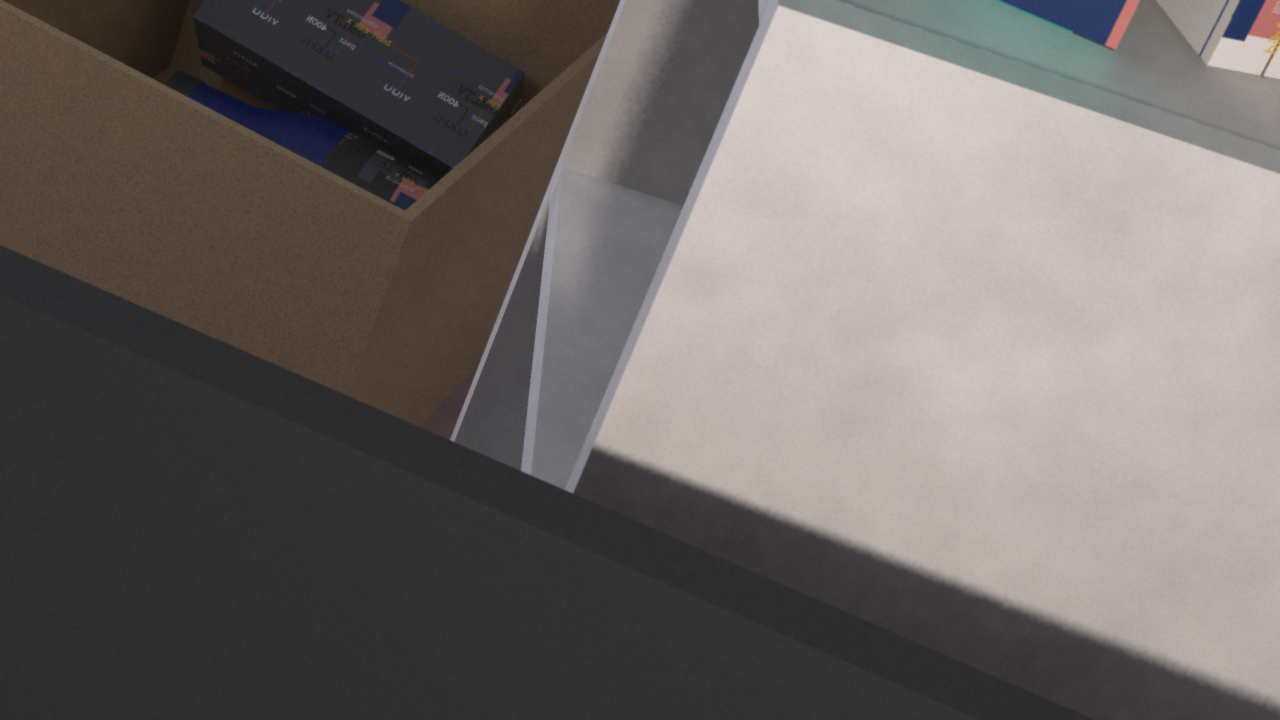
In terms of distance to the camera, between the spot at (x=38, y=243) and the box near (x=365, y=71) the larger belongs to the box near (x=365, y=71).
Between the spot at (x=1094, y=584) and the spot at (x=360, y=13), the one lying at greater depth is the spot at (x=360, y=13).
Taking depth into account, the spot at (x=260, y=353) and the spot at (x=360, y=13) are 0.38 m apart.
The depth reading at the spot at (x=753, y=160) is 0.74 m.
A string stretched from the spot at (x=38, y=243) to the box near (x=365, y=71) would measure 0.34 m.
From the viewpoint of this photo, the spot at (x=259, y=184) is 1.43 m away.
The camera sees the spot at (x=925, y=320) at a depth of 0.76 m.
